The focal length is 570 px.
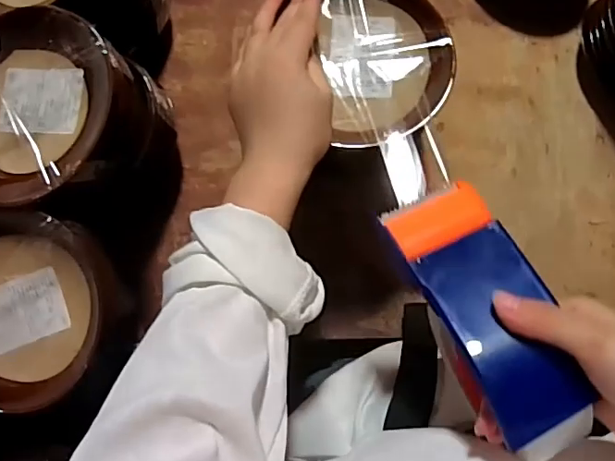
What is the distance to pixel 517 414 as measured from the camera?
0.843 feet

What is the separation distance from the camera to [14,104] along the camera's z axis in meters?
0.391

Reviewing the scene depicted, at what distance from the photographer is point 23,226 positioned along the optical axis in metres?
0.374

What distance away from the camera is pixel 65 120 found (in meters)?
0.396

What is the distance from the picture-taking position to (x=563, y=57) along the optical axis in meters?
0.596

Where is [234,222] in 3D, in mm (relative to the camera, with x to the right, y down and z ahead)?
(-42, -5, 326)

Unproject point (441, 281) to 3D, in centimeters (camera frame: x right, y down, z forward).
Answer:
(6.9, 2.6, 28.8)

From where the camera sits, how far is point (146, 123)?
466 millimetres

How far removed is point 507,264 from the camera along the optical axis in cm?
28.5

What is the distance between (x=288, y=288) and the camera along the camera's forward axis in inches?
12.91

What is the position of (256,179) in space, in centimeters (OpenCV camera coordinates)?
(-3.3, -3.4, 36.7)

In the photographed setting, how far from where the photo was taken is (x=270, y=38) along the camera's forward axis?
1.276 feet
